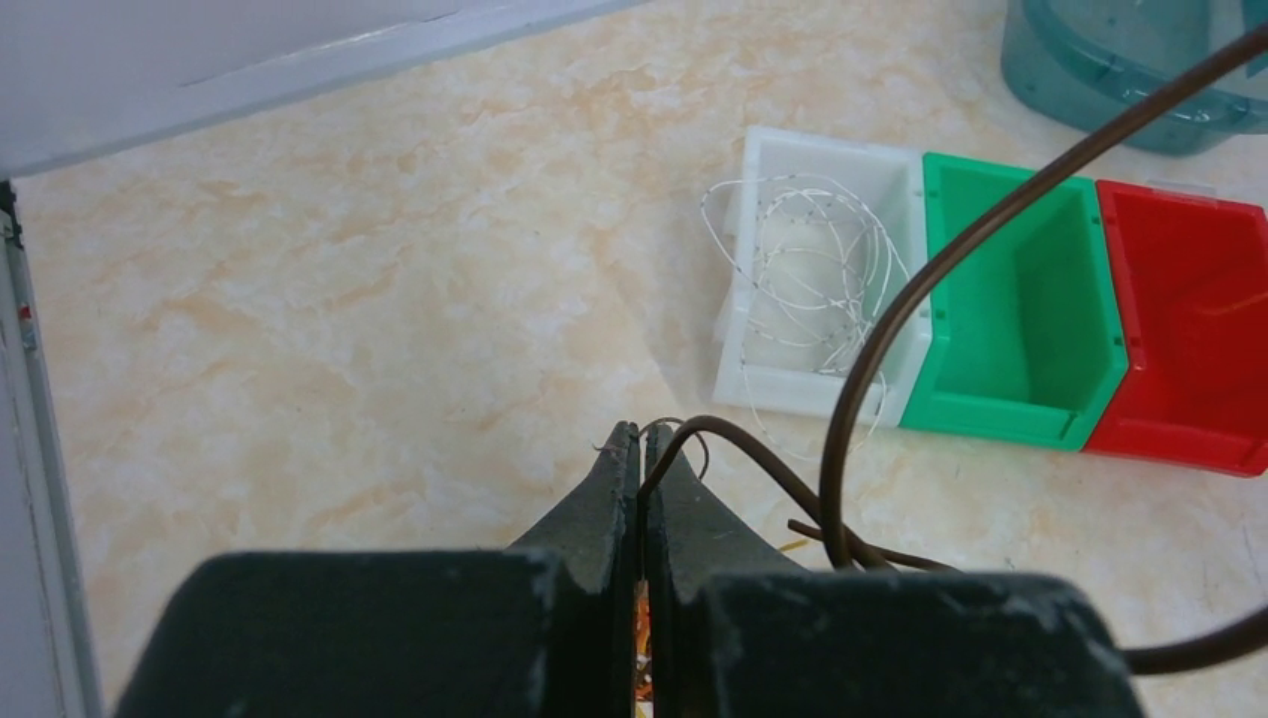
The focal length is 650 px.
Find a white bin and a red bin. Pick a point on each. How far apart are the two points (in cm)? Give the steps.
White bin: pixel (878, 171), depth ≈ 43.8 cm
Red bin: pixel (1186, 412), depth ≈ 45.1 cm
Offset across the image ≈ 27.8 cm
Depth offset = 45.1 - 43.8 = 1.3 cm
Distance = √(offset across the image² + depth offset²) = √(27.8² + 1.3²) = 27.8 cm
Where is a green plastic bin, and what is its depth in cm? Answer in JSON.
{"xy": [1023, 370], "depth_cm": 46.2}
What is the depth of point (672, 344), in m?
0.452
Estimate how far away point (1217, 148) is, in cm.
56.3
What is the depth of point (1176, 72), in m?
0.595
